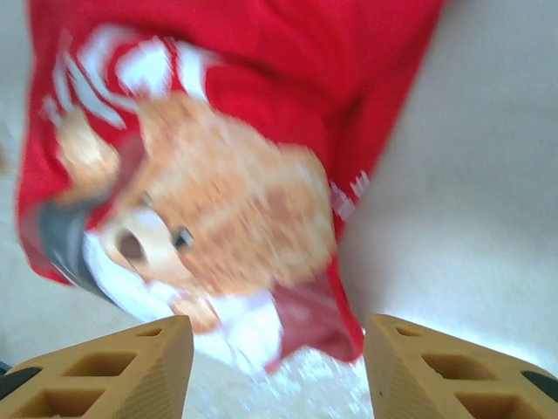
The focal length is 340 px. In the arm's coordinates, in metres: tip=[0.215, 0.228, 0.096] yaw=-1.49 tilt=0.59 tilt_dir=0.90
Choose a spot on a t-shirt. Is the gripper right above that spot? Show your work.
T-shirt: pixel (323, 305)
Spot straight below the gripper: (327, 289)
Offset right in the image ≈ -0.004 m
Offset up in the image ≈ -0.009 m
Image right, in the arm's axes = (cos(yaw), sin(yaw)) = (cos(-1.49), sin(-1.49)) = (0.081, -0.997)
Image up, in the arm's axes = (-sin(yaw), cos(yaw)) = (0.997, 0.081)
Move = offset right · image right + offset up · image up = -0.004 · (0.081, -0.997) + (-0.009) · (0.997, 0.081) = (-0.009, 0.003) m
New position = tip + move = (0.215, 0.228) + (-0.009, 0.003) = (0.206, 0.231) m
Distance to move = √((-0.009)² + 0.003²) = 0.009 m
Lined up (within 0.02 m)? 0.009 < 0.02, so yes
